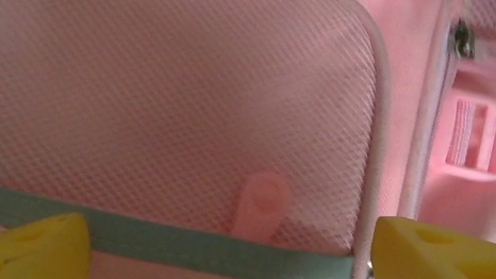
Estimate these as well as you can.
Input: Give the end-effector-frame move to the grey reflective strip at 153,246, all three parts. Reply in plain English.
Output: 2.0 cm left, 1.3 cm down and 0.9 cm forward, relative to the hand.
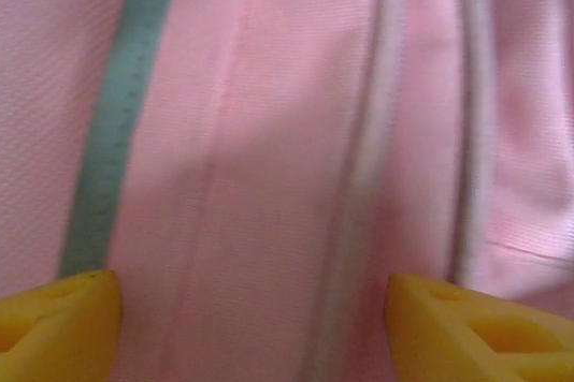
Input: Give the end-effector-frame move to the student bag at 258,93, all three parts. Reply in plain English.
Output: 0.1 cm right, 3.9 cm up and 2.0 cm forward, relative to the hand.
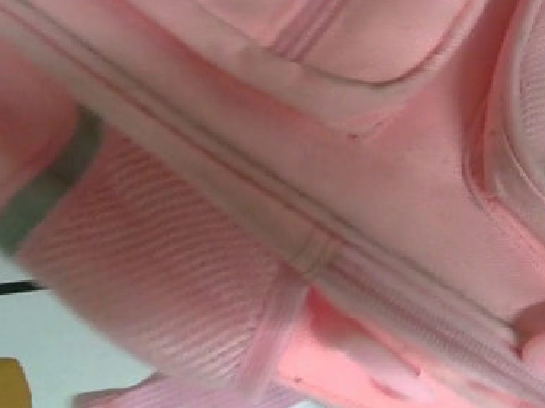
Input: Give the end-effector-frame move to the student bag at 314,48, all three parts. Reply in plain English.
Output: 0.3 cm right, 3.9 cm up and 7.3 cm forward, relative to the hand.
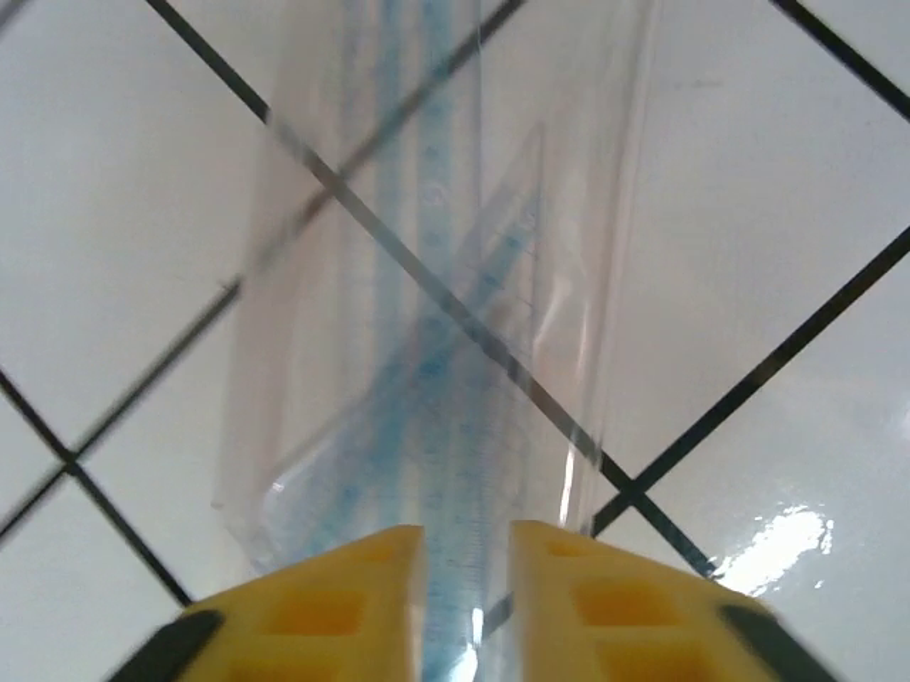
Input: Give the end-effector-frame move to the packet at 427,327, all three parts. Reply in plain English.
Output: 0.9 cm left, 1.8 cm up and 5.2 cm forward, relative to the hand.
